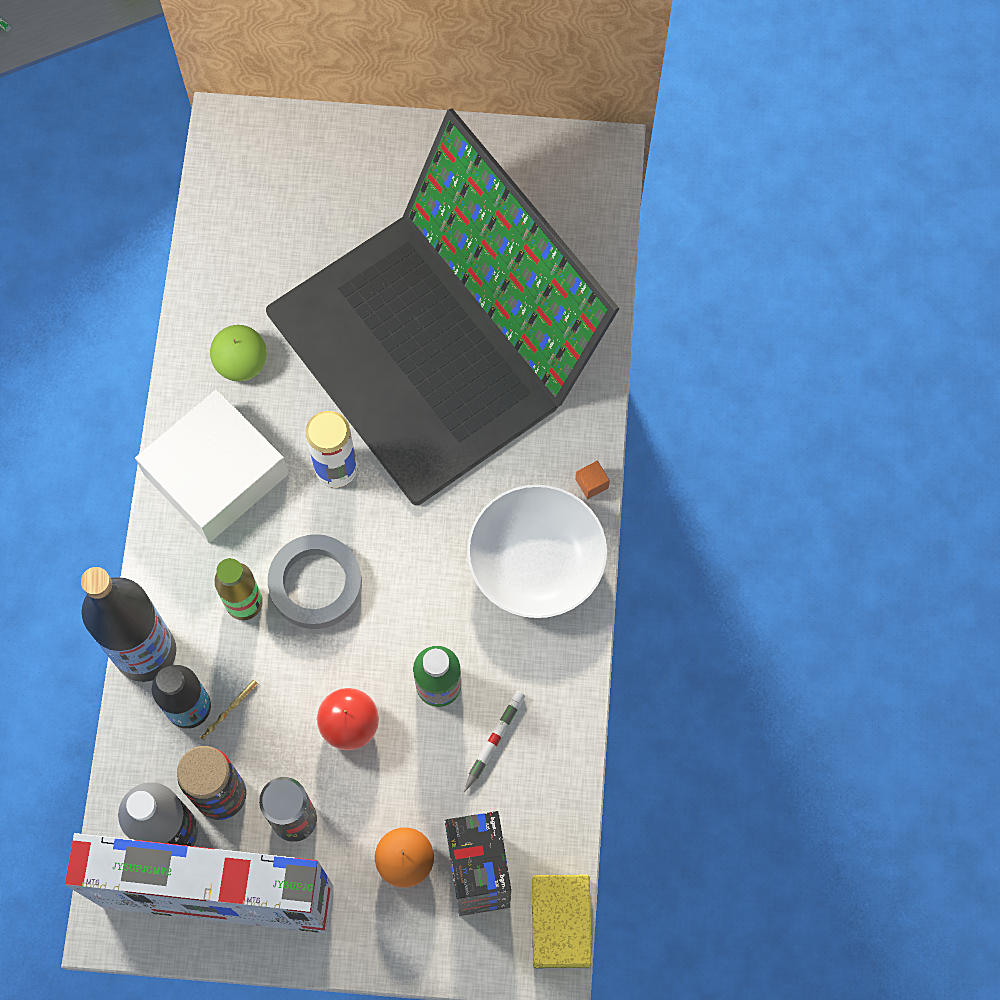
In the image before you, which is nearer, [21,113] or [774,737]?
[774,737]

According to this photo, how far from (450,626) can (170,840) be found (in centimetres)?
42.6

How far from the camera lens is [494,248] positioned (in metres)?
2.33

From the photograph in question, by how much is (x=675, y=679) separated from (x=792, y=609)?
0.23 m

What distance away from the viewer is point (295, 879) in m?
1.98

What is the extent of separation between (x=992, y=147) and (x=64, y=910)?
211.7cm

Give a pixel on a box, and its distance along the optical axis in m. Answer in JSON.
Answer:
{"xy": [478, 863], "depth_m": 2.031}

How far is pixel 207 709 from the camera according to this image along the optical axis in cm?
223.2

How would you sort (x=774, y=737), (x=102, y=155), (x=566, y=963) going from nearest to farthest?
1. (x=566, y=963)
2. (x=774, y=737)
3. (x=102, y=155)

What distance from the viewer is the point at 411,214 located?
7.988ft

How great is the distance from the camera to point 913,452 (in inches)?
128.75

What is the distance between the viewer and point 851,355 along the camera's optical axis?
10.923 feet

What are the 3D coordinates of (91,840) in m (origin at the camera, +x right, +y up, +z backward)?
(-0.432, -0.360, -1.992)

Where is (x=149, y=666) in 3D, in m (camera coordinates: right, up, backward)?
(-0.411, -0.195, -2.207)

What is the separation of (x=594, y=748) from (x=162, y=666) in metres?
0.52

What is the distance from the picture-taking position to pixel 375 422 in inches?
92.82

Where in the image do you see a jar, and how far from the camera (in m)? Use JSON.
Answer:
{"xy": [211, 782], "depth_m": 2.073}

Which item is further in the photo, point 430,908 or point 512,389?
point 512,389

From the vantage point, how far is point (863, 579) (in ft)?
10.48
